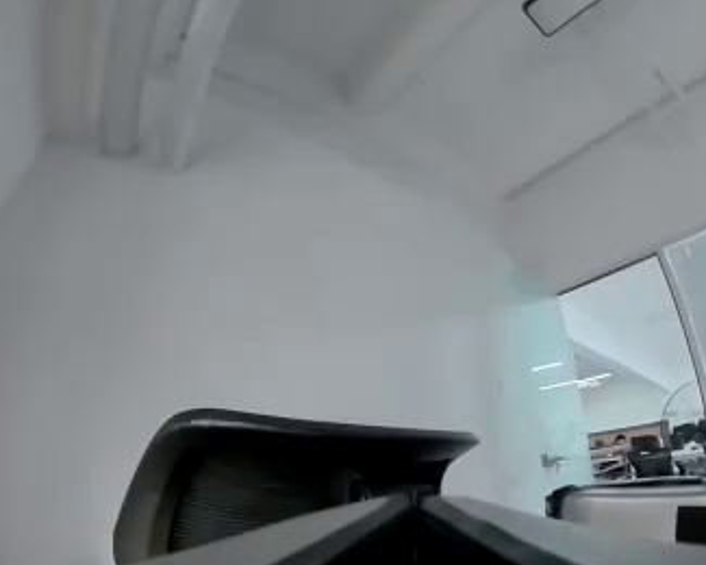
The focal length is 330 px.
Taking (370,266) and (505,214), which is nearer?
(370,266)

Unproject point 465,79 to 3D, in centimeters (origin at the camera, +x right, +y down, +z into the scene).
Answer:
(69.7, -139.4, 200.6)

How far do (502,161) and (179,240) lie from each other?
2.356 meters

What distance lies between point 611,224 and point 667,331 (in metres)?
0.878

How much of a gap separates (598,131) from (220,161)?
2.604 m

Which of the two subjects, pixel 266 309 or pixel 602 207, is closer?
pixel 266 309

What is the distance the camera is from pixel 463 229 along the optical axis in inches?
79.46

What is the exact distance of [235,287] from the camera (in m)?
1.168

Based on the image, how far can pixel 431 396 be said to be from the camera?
1.355 meters

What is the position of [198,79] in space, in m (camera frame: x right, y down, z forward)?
(-0.453, -0.589, 0.884)

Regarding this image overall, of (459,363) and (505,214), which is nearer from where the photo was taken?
(459,363)

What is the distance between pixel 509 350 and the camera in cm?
172.4

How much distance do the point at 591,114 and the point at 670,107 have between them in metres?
0.670

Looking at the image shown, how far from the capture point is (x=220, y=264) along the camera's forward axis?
3.862 ft

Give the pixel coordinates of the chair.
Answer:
[290,470]

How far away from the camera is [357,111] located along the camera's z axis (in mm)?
2041

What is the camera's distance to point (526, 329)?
1897 mm

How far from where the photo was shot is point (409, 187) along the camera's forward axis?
1931mm
